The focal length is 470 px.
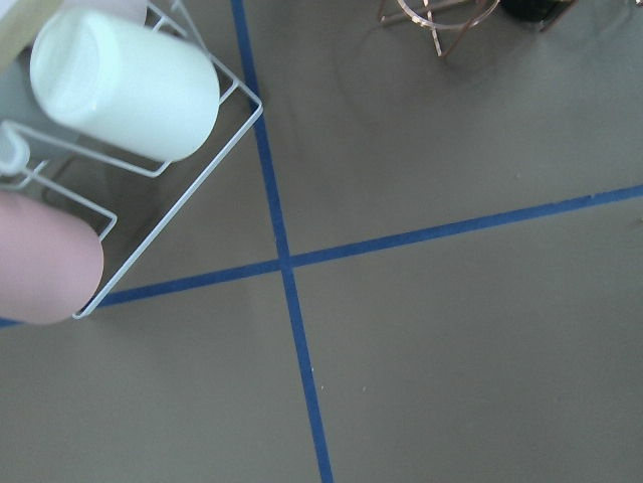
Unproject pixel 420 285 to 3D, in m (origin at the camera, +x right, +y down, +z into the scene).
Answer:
(0.083, 0.035, 0.395)

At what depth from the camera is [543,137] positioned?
0.397 metres

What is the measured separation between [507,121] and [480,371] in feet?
0.700

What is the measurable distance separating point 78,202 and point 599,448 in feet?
1.596

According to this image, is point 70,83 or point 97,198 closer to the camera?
point 70,83

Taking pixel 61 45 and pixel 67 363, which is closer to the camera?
pixel 61 45

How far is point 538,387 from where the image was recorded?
15.69 inches

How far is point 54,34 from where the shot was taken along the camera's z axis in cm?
23.5

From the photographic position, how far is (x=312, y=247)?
1.286 ft

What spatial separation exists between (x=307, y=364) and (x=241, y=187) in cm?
15.8

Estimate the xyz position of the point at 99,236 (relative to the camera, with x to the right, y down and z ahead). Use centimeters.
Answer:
(-18.3, -0.6, 38.5)

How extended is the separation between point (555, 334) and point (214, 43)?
378mm

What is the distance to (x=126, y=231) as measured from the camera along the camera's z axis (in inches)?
15.22

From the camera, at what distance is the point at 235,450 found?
1.282 ft

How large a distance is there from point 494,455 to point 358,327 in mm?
160

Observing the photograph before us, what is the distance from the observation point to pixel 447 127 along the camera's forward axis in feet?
1.295

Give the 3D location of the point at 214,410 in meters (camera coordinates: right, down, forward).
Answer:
(-0.090, 0.138, 0.390)

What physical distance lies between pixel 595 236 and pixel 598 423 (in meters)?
0.160

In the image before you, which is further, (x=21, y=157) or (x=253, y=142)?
(x=253, y=142)

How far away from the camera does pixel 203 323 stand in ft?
1.278

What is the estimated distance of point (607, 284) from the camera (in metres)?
0.399
